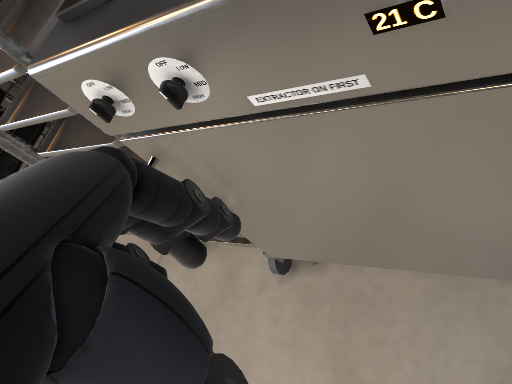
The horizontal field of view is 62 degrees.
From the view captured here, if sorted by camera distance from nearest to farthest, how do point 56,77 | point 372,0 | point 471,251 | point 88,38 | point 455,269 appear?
1. point 372,0
2. point 88,38
3. point 56,77
4. point 471,251
5. point 455,269

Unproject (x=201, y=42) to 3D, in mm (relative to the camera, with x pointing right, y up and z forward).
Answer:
(-58, 159, 456)

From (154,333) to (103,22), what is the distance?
53.7cm

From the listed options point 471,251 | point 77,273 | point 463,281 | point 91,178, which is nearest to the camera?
point 77,273

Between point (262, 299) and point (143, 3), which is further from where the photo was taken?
point (262, 299)

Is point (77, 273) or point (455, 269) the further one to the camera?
point (455, 269)

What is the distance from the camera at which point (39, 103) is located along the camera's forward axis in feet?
3.016

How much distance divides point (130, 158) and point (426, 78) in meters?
0.348

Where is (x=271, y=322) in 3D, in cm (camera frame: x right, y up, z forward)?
(4.3, -35.9, 118.2)

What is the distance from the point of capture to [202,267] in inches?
56.44

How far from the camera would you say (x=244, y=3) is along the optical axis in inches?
15.43

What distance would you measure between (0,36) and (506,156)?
2.290 ft

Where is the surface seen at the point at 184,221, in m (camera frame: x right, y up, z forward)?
(-0.029, -0.012, 0.171)

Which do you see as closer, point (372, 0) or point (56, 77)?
point (372, 0)

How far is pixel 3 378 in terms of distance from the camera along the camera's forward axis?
60 mm

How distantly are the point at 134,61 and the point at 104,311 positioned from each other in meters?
0.493

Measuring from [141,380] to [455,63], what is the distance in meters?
0.388

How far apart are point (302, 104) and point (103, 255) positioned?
434 millimetres

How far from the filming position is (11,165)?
2.031 meters

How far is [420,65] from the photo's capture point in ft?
1.293

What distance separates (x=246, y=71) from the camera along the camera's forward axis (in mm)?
476

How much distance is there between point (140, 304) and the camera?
84 millimetres

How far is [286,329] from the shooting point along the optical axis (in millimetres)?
1146
